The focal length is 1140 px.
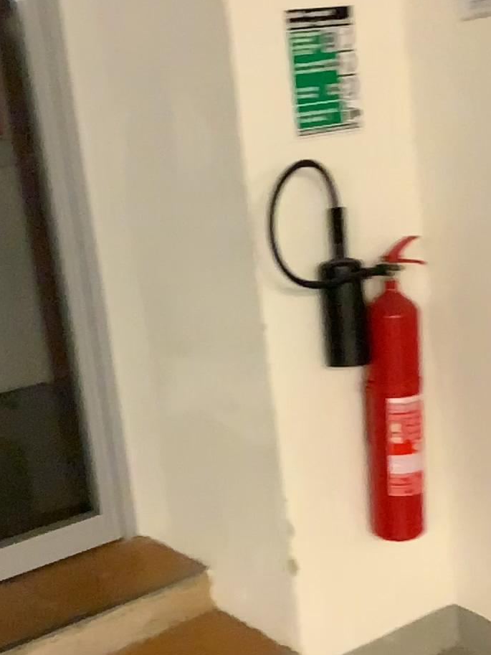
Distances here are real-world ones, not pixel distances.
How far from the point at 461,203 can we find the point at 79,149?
107 centimetres

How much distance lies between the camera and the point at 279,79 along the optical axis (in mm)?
2630

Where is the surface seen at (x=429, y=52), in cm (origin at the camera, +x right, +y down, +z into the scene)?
(44, -65, 274)

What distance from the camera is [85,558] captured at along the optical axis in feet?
10.7

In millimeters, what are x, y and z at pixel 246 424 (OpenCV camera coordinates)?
(3, 236, 2791)

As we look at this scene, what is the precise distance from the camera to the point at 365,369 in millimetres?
2720

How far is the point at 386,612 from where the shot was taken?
2.98 metres

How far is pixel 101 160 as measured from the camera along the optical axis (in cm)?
313

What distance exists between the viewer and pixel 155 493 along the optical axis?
10.8ft

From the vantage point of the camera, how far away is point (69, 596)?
9.97ft

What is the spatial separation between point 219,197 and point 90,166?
2.01 ft

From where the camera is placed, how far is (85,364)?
3275 millimetres

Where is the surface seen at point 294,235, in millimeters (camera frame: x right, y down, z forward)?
(116, -215, 2689)

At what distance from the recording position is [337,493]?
284 centimetres
